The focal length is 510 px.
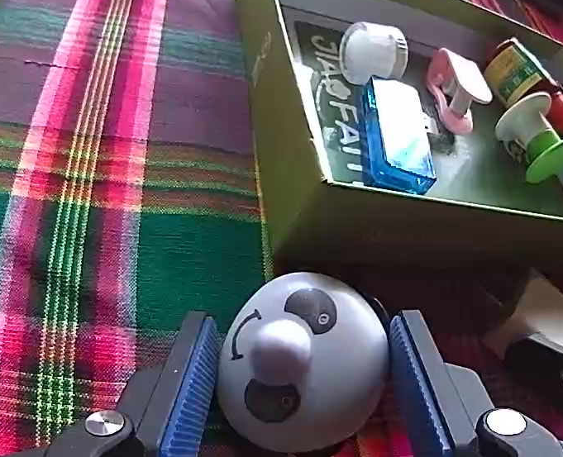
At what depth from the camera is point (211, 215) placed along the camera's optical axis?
15.1 cm

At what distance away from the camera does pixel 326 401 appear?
108mm

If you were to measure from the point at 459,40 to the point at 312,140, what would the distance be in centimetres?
17.6

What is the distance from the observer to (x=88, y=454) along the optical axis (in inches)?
2.82

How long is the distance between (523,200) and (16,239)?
0.202 meters

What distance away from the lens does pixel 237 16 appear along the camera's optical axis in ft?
0.707

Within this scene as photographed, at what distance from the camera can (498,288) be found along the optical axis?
170 millimetres

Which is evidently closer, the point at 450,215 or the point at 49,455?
the point at 49,455

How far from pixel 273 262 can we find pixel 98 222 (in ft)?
0.169

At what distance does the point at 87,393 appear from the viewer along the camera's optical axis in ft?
0.361

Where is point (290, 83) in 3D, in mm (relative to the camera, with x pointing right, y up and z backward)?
(3, 42, -145)

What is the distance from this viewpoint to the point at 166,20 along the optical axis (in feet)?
0.642

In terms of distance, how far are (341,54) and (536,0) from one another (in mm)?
334

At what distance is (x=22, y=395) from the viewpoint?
104 millimetres

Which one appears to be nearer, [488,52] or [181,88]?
[181,88]

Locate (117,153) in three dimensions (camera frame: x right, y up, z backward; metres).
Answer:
(-0.051, 0.023, -0.151)

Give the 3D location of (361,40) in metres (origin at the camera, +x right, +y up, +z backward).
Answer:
(0.033, 0.077, -0.197)

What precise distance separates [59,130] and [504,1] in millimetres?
392

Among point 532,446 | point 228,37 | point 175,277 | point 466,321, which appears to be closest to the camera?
point 532,446

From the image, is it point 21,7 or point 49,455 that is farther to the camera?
point 21,7

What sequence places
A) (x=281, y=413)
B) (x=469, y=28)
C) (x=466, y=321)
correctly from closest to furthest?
(x=281, y=413) < (x=466, y=321) < (x=469, y=28)

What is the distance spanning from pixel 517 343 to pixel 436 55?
150 millimetres

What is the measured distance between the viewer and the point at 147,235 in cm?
14.0
